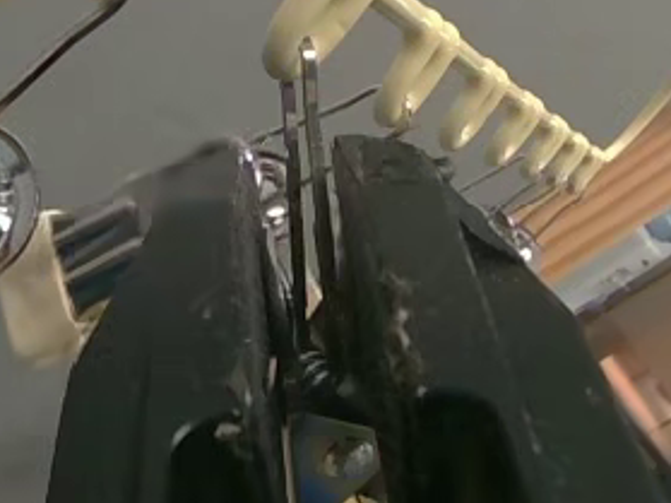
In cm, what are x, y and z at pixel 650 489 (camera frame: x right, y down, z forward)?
(2.0, 1.5, 6.6)

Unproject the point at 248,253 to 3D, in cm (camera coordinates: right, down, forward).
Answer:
(-0.7, 0.0, 8.0)

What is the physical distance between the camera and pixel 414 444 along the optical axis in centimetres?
6.7

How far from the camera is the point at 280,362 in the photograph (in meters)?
0.089

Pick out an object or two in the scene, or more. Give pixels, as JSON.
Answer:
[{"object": "metal clip", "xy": [297, 234]}]

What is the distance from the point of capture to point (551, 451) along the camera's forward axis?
6.6 cm

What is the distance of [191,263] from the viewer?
7.8cm

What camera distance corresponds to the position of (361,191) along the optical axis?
88mm

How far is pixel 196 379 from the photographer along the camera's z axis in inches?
2.68

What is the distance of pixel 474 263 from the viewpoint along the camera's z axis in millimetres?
82

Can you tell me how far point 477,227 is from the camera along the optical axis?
0.087 meters
